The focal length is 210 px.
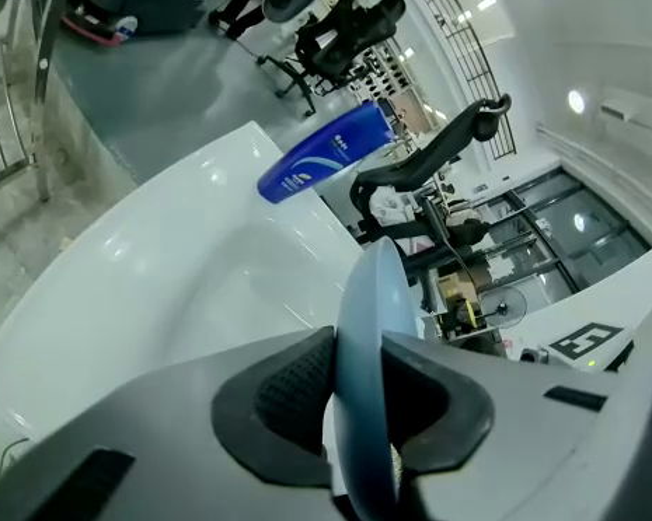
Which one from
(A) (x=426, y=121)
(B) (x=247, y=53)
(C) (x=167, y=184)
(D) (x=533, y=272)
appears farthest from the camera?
(A) (x=426, y=121)

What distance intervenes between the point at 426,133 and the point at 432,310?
222.34 inches

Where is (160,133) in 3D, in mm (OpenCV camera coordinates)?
(-677, -478, 647)

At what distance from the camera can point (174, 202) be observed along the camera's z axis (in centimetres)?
17.4

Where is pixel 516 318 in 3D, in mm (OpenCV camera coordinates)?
(2978, 1040, 2635)

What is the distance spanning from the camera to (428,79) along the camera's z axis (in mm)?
3437

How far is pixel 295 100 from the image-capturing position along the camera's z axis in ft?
4.956

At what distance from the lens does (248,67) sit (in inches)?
43.28

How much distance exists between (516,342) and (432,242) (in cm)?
328.4

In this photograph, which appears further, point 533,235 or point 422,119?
point 422,119

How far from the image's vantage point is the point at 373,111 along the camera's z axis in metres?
0.172

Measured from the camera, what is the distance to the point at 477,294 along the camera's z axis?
136.80 inches

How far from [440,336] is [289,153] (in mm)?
3379

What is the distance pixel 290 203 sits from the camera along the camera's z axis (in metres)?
0.310

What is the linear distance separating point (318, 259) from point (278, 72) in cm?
195.0

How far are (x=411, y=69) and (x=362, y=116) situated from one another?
18.215 ft

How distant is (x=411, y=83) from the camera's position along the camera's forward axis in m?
3.604

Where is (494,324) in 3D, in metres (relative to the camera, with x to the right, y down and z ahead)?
(2.674, 1.127, 2.841)

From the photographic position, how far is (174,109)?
0.693m

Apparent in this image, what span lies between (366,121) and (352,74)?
180.9cm

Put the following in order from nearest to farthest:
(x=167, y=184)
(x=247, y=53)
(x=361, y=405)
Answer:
1. (x=361, y=405)
2. (x=167, y=184)
3. (x=247, y=53)

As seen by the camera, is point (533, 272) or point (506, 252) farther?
point (506, 252)
